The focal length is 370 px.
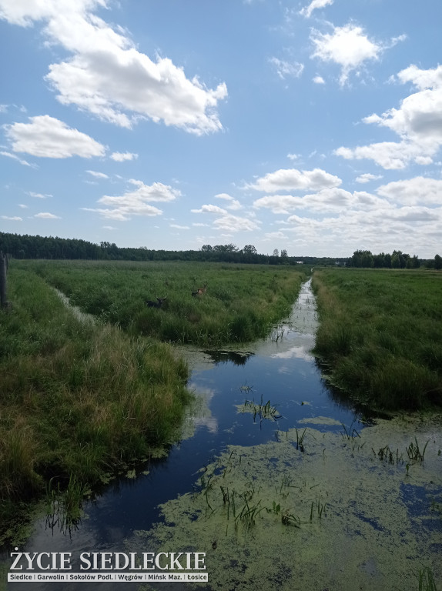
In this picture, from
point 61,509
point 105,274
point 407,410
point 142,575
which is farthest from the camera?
point 105,274

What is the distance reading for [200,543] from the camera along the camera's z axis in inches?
152

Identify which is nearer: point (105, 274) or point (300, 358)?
point (300, 358)

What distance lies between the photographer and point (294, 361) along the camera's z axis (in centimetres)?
1105

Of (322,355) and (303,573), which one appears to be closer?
(303,573)

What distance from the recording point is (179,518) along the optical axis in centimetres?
422

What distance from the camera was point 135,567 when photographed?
3.55 meters

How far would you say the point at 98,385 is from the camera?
644 centimetres

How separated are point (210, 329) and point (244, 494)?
8.17m

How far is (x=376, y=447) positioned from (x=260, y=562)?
314 centimetres

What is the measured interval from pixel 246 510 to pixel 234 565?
80cm

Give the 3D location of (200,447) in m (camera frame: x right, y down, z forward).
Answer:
(-0.32, 2.40, 5.89)

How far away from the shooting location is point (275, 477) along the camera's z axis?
504 centimetres

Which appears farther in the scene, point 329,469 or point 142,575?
point 329,469

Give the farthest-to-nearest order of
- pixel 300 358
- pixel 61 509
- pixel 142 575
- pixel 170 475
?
1. pixel 300 358
2. pixel 170 475
3. pixel 61 509
4. pixel 142 575

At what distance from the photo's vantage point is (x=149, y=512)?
4.34 m

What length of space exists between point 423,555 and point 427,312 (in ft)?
46.1

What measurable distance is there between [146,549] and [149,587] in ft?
1.42

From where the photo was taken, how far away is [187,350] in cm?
1159

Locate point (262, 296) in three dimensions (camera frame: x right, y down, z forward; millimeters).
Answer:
(2354, 66, 21328)

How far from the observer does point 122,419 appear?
571 cm

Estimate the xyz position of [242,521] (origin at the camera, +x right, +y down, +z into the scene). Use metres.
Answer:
(0.24, 2.51, 4.15)

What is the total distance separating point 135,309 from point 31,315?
3726mm
